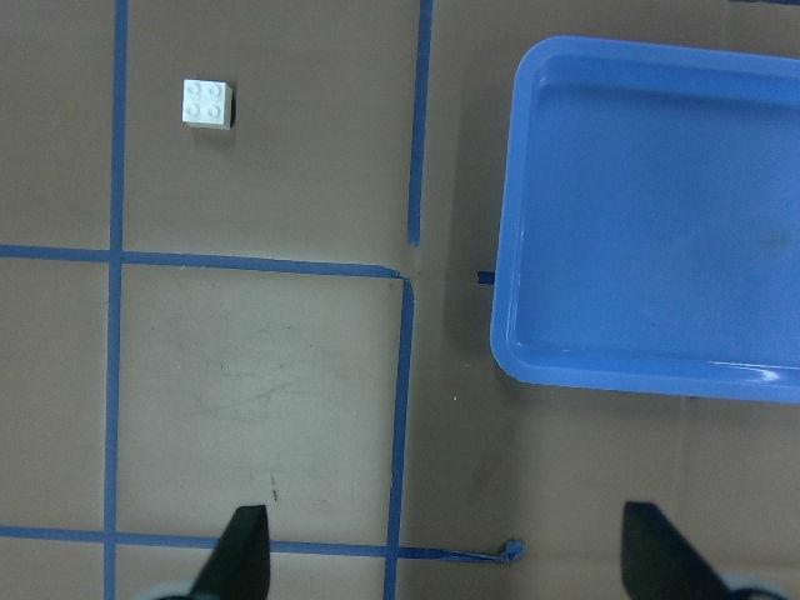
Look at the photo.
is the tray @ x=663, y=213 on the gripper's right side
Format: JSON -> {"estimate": true}
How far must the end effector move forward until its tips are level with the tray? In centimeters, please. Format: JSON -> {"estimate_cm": 32.6}
